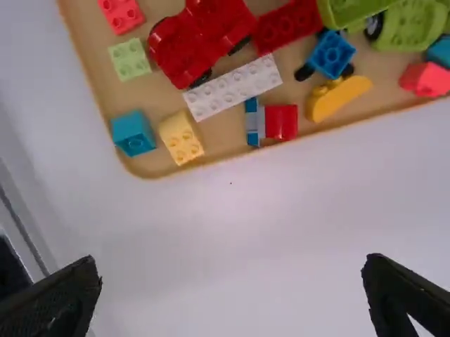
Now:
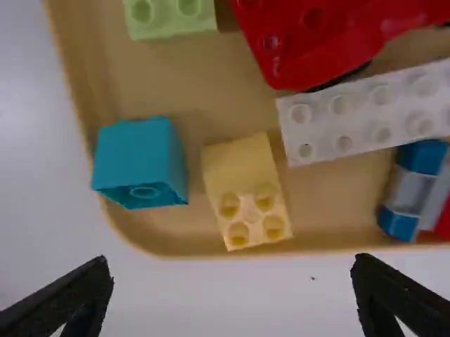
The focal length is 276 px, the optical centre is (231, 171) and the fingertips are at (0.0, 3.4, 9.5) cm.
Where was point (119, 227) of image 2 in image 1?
[128, 167]
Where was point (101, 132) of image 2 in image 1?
[112, 120]
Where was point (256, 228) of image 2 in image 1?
[187, 151]
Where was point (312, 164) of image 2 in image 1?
[205, 119]
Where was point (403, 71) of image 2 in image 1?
[230, 72]
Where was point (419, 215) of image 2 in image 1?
[257, 131]
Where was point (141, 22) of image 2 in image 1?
[123, 75]
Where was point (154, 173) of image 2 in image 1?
[138, 130]
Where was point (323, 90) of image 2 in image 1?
[199, 86]
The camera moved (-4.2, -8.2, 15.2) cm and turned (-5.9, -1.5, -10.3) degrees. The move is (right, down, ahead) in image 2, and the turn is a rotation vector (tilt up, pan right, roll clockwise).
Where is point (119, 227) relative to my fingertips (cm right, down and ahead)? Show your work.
Same point in image 1: (128, 167)
Lens distortion: small
With the camera's turn undone = (128, 167) rotated by (5.9, 1.5, 10.3) degrees = (140, 121)
Disparity in y = 121 − 227 = -106 px
Pixels from centre = 121 − 171 = -50 px
Depth = (focal length × move down − pixels from centre × move ahead) ÷ disparity = (276 × (-8.2) − (-50) × 15.2) ÷ (-106) = (-2263.2 − (-760)) ÷ (-106) = -1503.2 ÷ (-106) = 14.2 cm
Right of the camera = (x − centre x) × depth ÷ focal length = (119 − 231) × 14.2 ÷ 276 = -5.8 cm
Down from the camera = (y − centre y) × depth ÷ focal length = (227 − 171) × 14.2 ÷ 276 = 2.9 cm
From the fingertips = (right, down, depth) − fingertips = (-5.8, 2.9, 14.2) − (0.0, 3.4, 9.5) = (-5.8, -0.5, 4.7) cm
Would closing now pinch that exact spot? no
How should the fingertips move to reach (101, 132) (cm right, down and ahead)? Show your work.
Same point in image 1: (112, 120)
Lens distortion: small
With the camera's turn undone = (112, 120) rotated by (5.9, 1.5, 10.3) degrees = (131, 70)
Disparity in y = 70 − 132 = -62 px
Pixels from centre = 70 − 171 = -101 px
Depth = (focal length × move down − pixels from centre × move ahead) ÷ disparity = (276 × (-8.2) − (-101) × 15.2) ÷ (-62) = (-2263.2 − (-1535.2)) ÷ (-62) = -728 ÷ (-62) = 11.7 cm
Right of the camera = (x − centre x) × depth ÷ focal length = (101 − 231) × 11.7 ÷ 276 = -5.5 cm
Down from the camera = (y − centre y) × depth ÷ focal length = (132 − 171) × 11.7 ÷ 276 = -1.7 cm
From the fingertips = (right, down, depth) − fingertips = (-5.5, -1.7, 11.7) − (0.0, 3.4, 9.5) = (-5.5, -5.1, 2.2) cm
Would closing now pinch that exact spot? no
